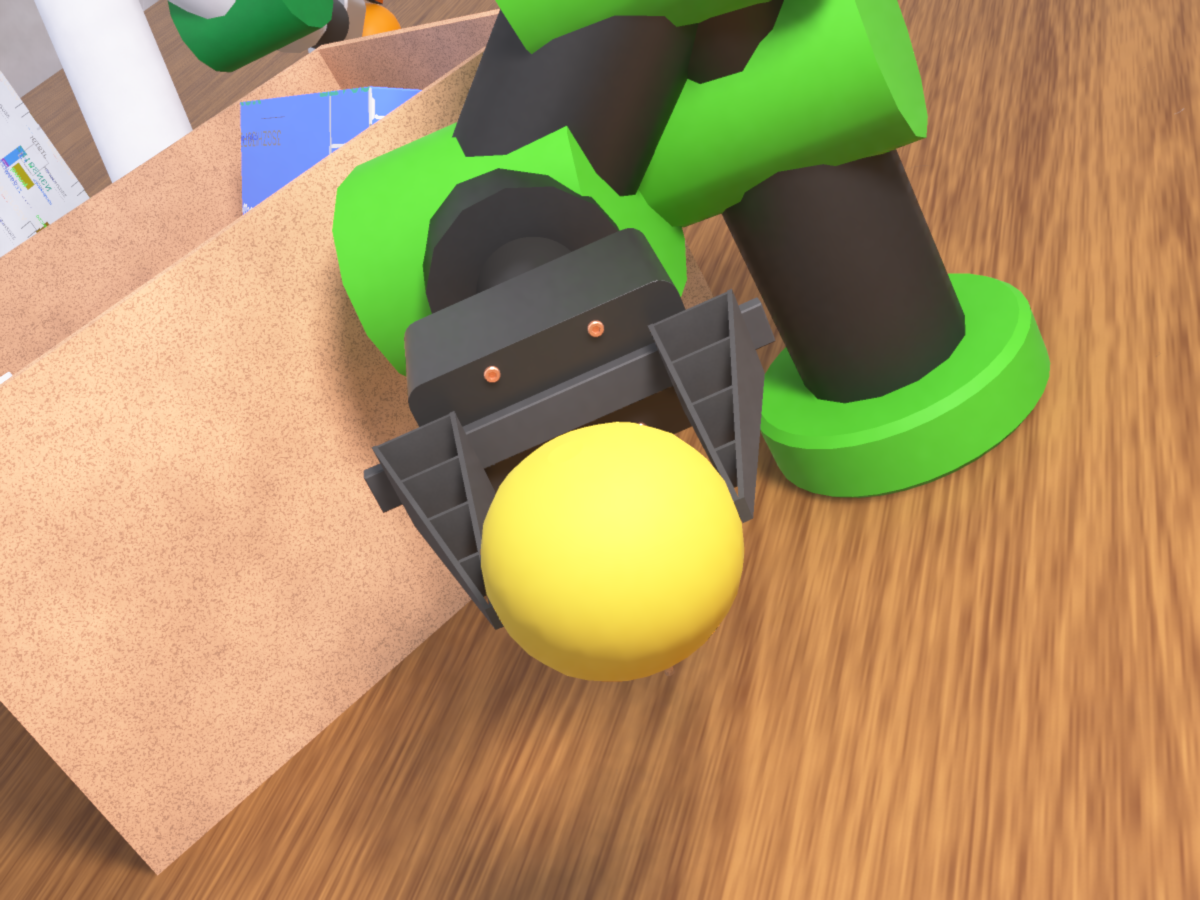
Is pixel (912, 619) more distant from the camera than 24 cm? Yes
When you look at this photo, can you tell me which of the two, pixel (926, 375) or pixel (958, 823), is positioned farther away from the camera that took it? Pixel (926, 375)
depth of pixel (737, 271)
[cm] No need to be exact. 91 cm
